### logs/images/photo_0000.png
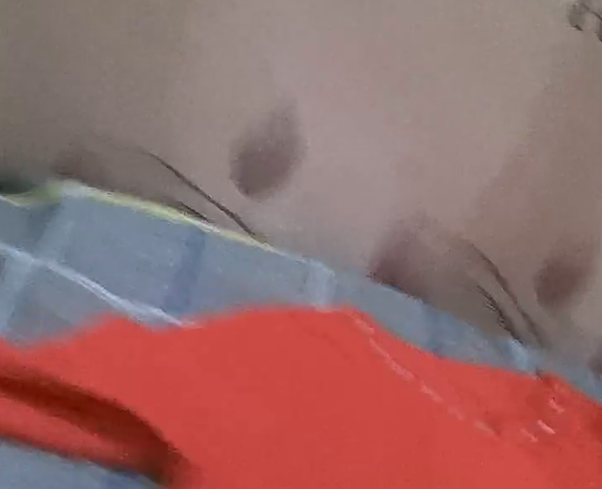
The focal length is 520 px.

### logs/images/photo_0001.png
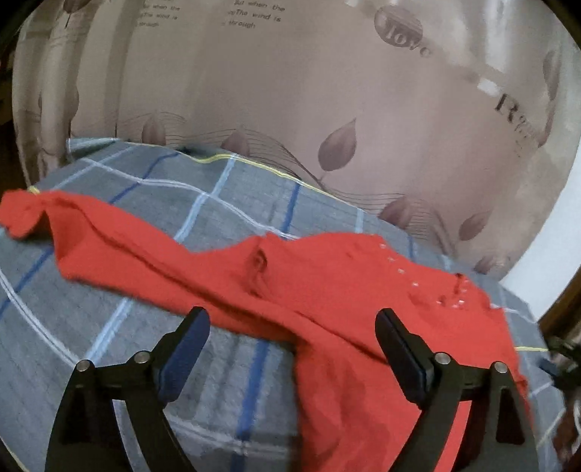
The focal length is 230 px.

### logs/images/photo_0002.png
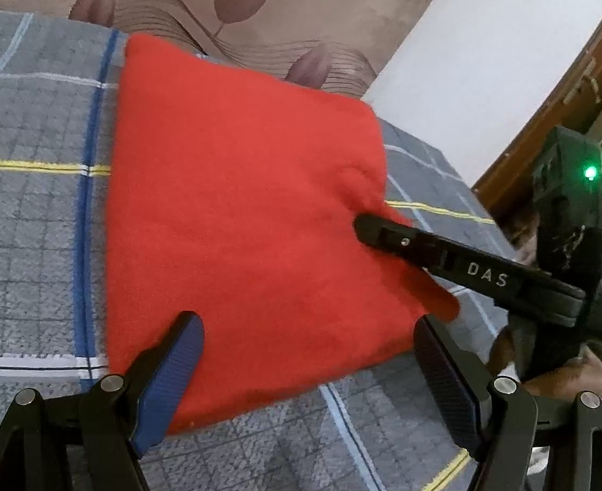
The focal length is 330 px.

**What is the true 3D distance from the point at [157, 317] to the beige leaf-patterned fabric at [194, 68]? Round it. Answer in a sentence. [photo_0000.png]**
Taking depth into account, the point at [157, 317] and the beige leaf-patterned fabric at [194, 68] are 21 cm apart.

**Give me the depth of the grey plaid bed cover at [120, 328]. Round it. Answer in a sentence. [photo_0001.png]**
The estimated depth of the grey plaid bed cover at [120, 328] from the camera is 11 cm.

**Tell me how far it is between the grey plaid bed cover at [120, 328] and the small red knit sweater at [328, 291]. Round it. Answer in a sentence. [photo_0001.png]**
The distance of the grey plaid bed cover at [120, 328] from the small red knit sweater at [328, 291] is about 17 cm.

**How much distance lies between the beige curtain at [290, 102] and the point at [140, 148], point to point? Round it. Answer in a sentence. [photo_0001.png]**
The estimated distance from the point at [140, 148] to the beige curtain at [290, 102] is 26 cm.

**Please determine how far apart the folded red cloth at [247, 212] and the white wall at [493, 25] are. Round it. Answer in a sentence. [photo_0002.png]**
The distance from the folded red cloth at [247, 212] to the white wall at [493, 25] is 54 cm.

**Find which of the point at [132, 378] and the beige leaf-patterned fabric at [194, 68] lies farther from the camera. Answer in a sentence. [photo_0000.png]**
Between the point at [132, 378] and the beige leaf-patterned fabric at [194, 68], the more distant from the lens is the beige leaf-patterned fabric at [194, 68].

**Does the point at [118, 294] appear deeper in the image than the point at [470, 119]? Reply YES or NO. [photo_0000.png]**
NO

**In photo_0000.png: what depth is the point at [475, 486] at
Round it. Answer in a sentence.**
Along the camera's viewing axis, the point at [475, 486] is 25 cm out.

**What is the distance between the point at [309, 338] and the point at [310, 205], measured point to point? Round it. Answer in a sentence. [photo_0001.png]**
Taking depth into account, the point at [309, 338] and the point at [310, 205] are 21 cm apart.

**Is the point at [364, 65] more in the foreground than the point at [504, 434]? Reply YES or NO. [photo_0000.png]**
NO

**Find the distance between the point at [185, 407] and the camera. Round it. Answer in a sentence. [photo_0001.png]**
The point at [185, 407] has a depth from the camera of 9 cm.

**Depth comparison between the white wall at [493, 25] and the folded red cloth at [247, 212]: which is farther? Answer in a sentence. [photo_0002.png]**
Depth comparison of the white wall at [493, 25] and the folded red cloth at [247, 212]: the farther is the white wall.

